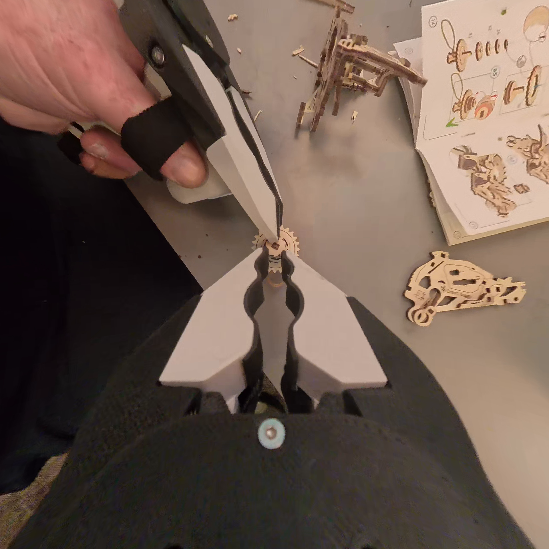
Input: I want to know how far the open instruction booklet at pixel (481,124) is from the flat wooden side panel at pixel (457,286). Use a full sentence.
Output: The open instruction booklet at pixel (481,124) and the flat wooden side panel at pixel (457,286) are 138 millimeters apart.
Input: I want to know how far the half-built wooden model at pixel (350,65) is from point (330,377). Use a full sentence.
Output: The half-built wooden model at pixel (350,65) and point (330,377) are 205 millimeters apart.
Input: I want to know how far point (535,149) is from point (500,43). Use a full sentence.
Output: Point (535,149) and point (500,43) are 85 millimeters apart.
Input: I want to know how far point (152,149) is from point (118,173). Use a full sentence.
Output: Point (152,149) and point (118,173) are 69 millimeters apart.
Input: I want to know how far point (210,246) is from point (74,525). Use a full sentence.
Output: Point (210,246) and point (74,525) are 169 millimeters apart.
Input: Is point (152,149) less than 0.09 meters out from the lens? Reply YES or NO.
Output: NO
